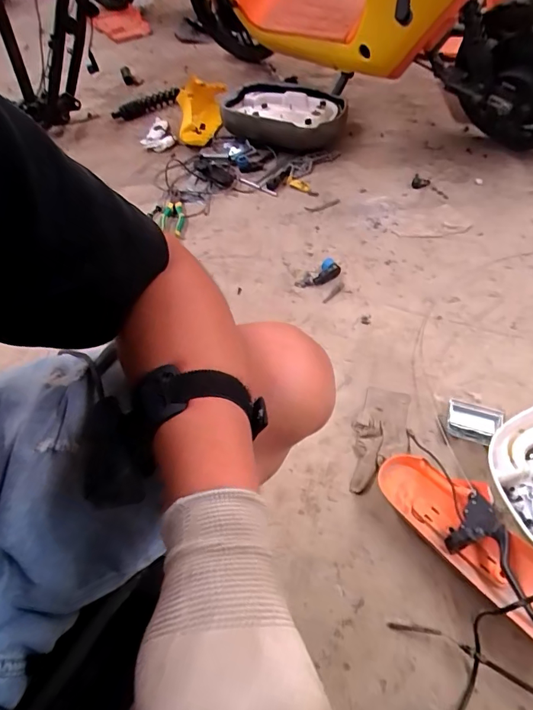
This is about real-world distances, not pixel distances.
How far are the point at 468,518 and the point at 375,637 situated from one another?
0.21 m

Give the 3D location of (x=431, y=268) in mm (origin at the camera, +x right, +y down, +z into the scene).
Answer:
(384, -202, 1034)

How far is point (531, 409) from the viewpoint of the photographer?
74.9 centimetres

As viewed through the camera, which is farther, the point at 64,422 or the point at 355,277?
the point at 355,277

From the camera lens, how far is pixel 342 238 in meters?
1.12

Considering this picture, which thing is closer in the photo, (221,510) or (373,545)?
(221,510)

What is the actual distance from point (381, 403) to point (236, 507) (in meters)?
0.65

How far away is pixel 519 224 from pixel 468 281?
276mm

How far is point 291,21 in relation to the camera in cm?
128.7

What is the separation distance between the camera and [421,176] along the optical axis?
1.27 m

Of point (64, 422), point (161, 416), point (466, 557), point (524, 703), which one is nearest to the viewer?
point (161, 416)

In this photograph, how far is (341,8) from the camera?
121.4cm

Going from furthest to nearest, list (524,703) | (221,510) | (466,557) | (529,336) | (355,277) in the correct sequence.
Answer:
(355,277) → (529,336) → (466,557) → (524,703) → (221,510)

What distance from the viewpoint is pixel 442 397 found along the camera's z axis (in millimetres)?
825

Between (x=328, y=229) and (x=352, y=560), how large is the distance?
793 mm

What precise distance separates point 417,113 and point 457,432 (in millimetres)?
1207

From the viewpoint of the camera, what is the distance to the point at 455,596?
61.6cm

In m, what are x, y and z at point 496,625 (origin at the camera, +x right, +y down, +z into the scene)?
(0.312, 0.367, 0.602)

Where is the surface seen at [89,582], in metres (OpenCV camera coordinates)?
(-0.154, 0.198, 0.386)

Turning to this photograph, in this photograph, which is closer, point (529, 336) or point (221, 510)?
point (221, 510)

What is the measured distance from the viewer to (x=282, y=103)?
1.38 metres

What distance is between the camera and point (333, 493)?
735 mm

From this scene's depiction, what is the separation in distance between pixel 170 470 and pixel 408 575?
545 millimetres
